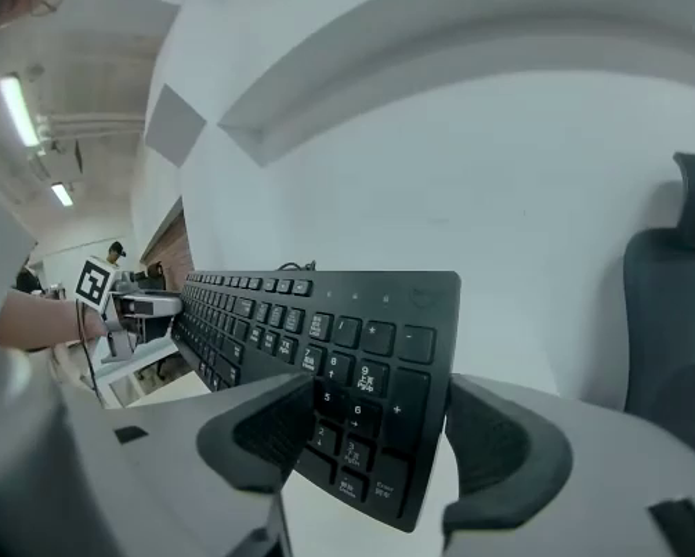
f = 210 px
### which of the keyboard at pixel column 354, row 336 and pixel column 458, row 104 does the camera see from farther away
pixel column 458, row 104

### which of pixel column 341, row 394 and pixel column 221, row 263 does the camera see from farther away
pixel column 221, row 263

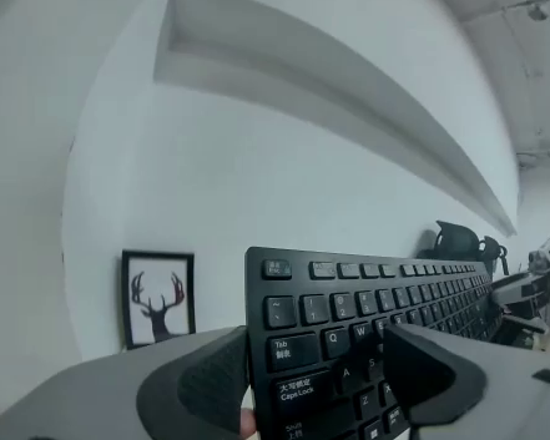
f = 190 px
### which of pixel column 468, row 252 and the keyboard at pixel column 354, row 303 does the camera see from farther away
pixel column 468, row 252

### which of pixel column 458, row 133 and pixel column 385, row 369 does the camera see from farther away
pixel column 458, row 133

